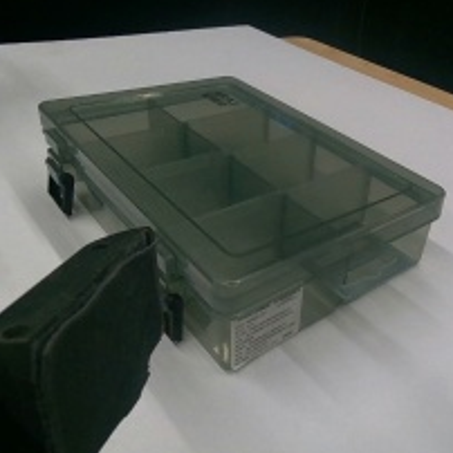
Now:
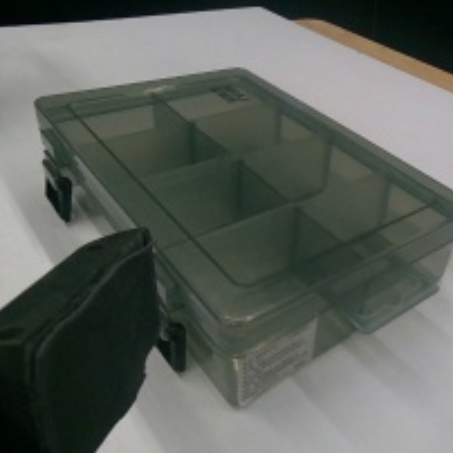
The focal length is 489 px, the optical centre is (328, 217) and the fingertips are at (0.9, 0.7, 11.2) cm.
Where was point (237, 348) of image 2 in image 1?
[229, 309]
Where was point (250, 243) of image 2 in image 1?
[241, 222]
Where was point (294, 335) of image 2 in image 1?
[282, 303]
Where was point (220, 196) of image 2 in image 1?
[214, 184]
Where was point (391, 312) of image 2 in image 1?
[371, 282]
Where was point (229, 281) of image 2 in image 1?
[223, 252]
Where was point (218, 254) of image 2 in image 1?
[213, 231]
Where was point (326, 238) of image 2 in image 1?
[309, 218]
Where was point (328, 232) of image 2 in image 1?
[311, 213]
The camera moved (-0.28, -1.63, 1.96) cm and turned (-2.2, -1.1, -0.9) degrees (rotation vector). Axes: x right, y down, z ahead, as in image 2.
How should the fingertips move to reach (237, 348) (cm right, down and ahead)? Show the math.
Same point in image 1: (229, 309)
Lens distortion: small
Corrected for the turn = (229, 309) rotated by (2.2, 1.1, 0.9) degrees = (238, 288)
Parallax in y = 288 − 348 = -60 px
Pixels from centre = 288 − 217 = 71 px
Depth = (focal length × move down − pixels from centre × move ahead) ÷ parallax = (489 × (-1.63) − 71 × 1.96) ÷ (-60) = (-797.07 − 139.16) ÷ (-60) = -936.23 ÷ (-60) = 15.6 cm
Right of the camera = (x − centre x) × depth ÷ focal length = (237 − 328) × 15.6 ÷ 489 = -2.9 cm
Down from the camera = (y − centre y) × depth ÷ focal length = (348 − 217) × 15.6 ÷ 489 = 4.2 cm
From the fingertips = (right, down, depth) − fingertips = (-2.9, 4.2, 15.6) − (0.9, 0.7, 11.2) = (-3.8, 3.5, 4.4) cm
Would the fingertips close on that exact spot? no
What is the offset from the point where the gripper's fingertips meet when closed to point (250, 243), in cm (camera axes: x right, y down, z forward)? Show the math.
Same point in image 1: (241, 222)
Lens distortion: small
Corrected for the turn = (241, 222) rotated by (2.2, 1.1, 0.9) degrees = (251, 202)
Parallax in y = 202 − 243 = -41 px
Pixels from centre = 202 − 217 = -15 px
Depth = (focal length × move down − pixels from centre × move ahead) ÷ parallax = (489 × (-1.63) − (-15) × 1.96) ÷ (-41) = (-797.07 − (-29.4)) ÷ (-41) = -767.67 ÷ (-41) = 18.7 cm
Right of the camera = (x − centre x) × depth ÷ focal length = (250 − 328) × 18.7 ÷ 489 = -3.0 cm
Down from the camera = (y − centre y) × depth ÷ focal length = (243 − 217) × 18.7 ÷ 489 = 1.0 cm
From the fingertips = (right, down, depth) − fingertips = (-3.0, 1.0, 18.7) − (0.9, 0.7, 11.2) = (-3.9, 0.3, 7.5) cm
Would the fingertips close on that exact spot? no
